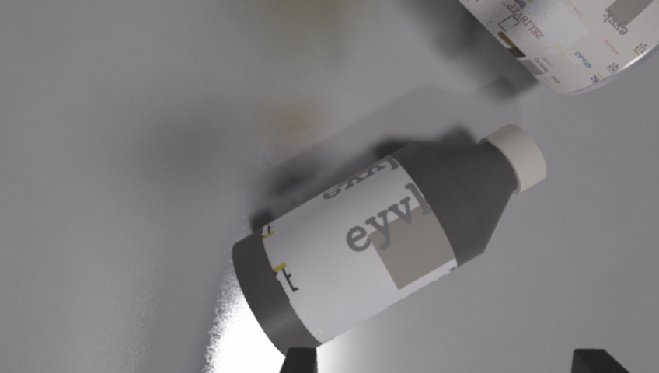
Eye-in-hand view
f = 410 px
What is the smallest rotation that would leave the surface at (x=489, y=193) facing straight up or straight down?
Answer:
32 degrees.
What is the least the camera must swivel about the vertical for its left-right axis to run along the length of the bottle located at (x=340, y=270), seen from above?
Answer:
29 degrees.
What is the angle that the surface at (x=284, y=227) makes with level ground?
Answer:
68 degrees.
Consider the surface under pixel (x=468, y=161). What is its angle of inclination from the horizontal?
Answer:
49 degrees.
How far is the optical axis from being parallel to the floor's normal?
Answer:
10 degrees.
